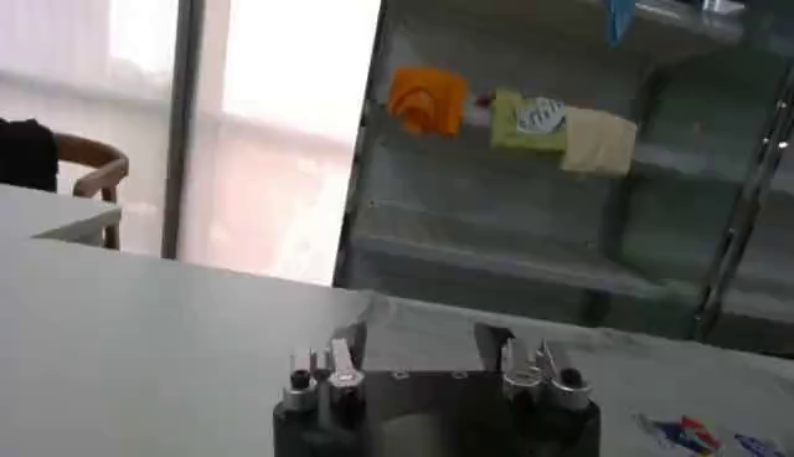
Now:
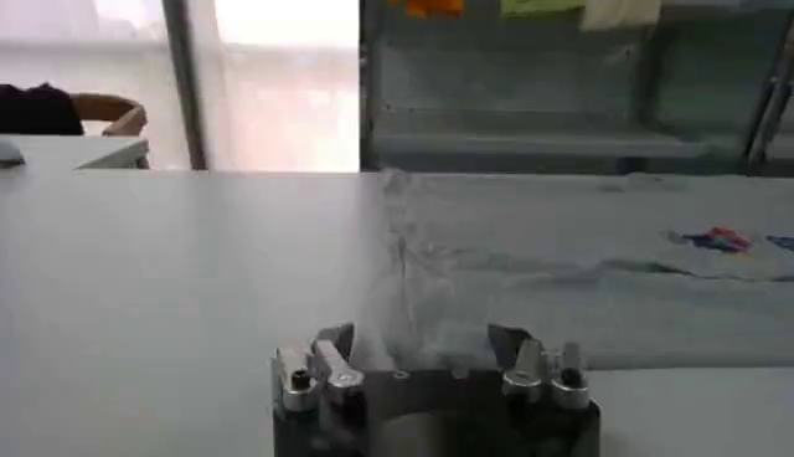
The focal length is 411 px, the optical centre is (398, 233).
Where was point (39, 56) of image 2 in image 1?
[36, 94]
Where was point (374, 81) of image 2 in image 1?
[363, 177]
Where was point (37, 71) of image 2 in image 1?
[31, 110]
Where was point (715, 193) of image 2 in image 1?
[682, 364]
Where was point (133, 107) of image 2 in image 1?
[118, 158]
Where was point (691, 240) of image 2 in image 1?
[662, 430]
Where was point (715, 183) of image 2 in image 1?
[681, 350]
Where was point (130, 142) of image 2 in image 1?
[102, 210]
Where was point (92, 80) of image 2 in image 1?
[84, 124]
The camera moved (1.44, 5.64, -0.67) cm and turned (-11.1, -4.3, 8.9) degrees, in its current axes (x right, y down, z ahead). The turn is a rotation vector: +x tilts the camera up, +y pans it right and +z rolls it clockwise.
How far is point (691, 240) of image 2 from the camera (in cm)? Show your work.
Same point in image 1: (662, 430)
Lens distortion: small
Corrected for the turn = (662, 430) rotated by (11.1, 4.3, -8.9) degrees = (711, 303)
Disparity in y = 303 - 240 = 63 px
Pixels from centre = 303 - 233 = 70 px
Depth = (focal length * move down - pixels from centre * move ahead) / disparity = (411 * 5.64 - 70 * (-0.67)) / 63 = (2318.04 - (-46.9)) / 63 = 2364.94 / 63 = 37.5 cm
